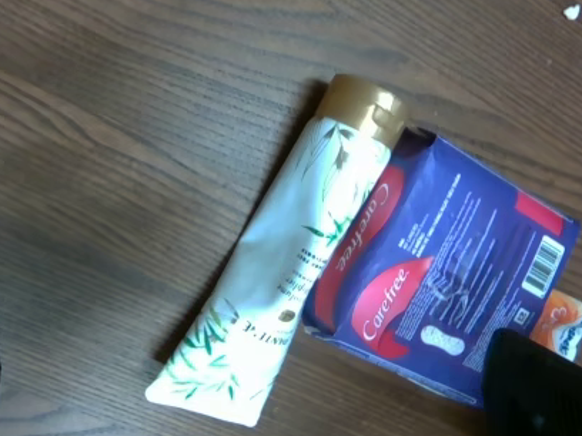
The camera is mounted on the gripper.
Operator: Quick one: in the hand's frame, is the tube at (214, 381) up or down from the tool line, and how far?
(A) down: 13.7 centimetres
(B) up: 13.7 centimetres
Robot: A
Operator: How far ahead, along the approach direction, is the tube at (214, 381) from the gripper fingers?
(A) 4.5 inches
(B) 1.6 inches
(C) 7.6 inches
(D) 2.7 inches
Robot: A
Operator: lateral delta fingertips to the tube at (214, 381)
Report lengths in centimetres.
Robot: Left: 1.0 centimetres
